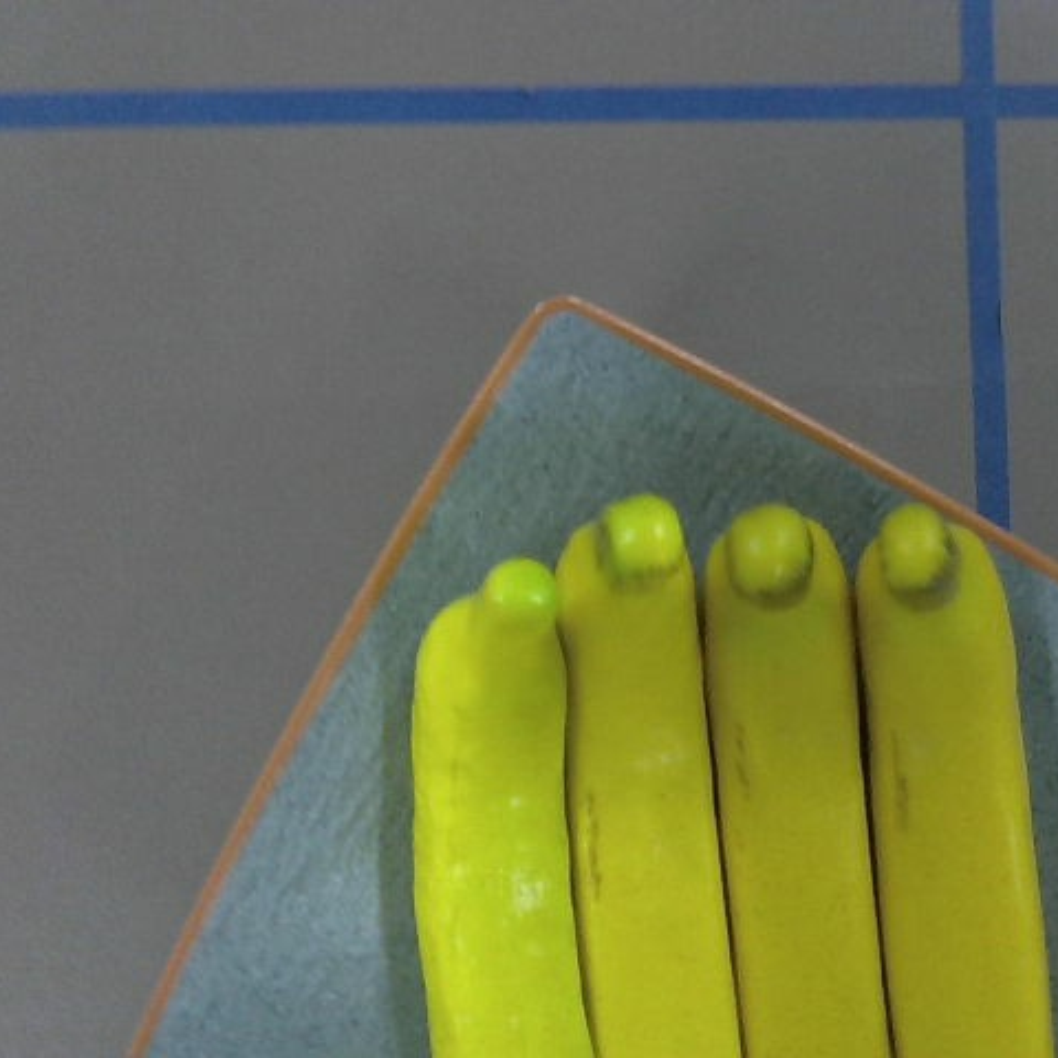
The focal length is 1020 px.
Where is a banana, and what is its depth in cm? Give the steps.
Position in the image: (781, 651)
Edge pixels: (720, 790), (863, 778)
Span in pixels = sqrt((863 - 720)**2 + (790 - 778)**2) = 144 px
True span ~ 3.0 cm
Distance from the camera = focal length * true span / span in pixels = 1020 * 3.0 / 144 = 21.2 cm
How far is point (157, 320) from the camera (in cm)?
32.4
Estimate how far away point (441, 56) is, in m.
0.33
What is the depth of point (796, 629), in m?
0.21
